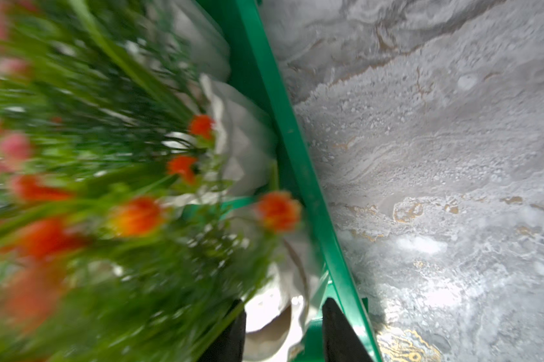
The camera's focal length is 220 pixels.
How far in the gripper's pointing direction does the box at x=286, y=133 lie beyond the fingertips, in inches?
2.8

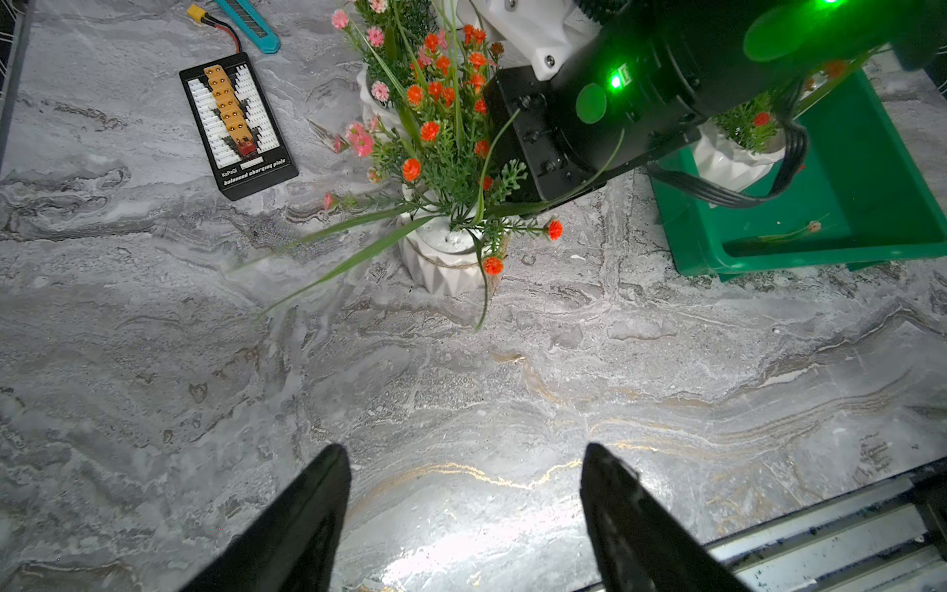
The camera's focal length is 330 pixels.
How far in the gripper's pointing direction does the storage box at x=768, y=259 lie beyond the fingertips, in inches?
7.6

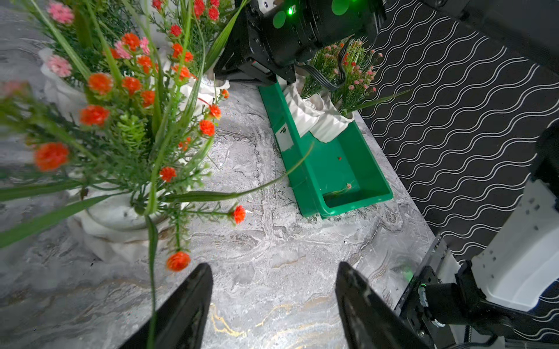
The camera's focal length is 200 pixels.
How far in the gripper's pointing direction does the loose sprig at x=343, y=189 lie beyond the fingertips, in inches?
12.3

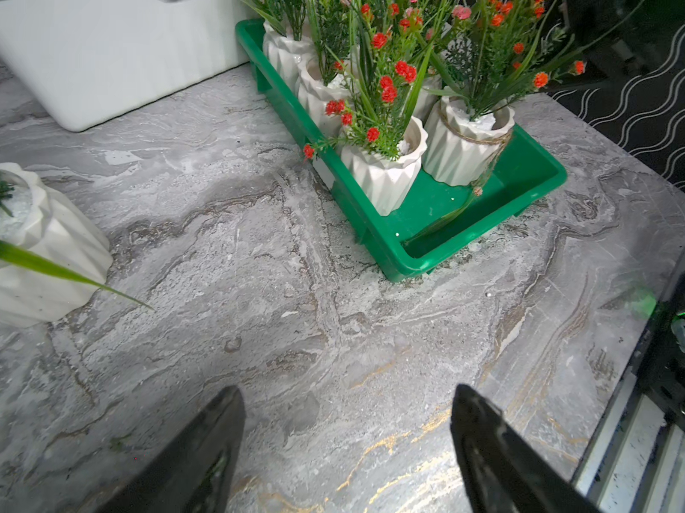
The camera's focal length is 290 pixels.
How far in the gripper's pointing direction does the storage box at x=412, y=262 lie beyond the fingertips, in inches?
5.5

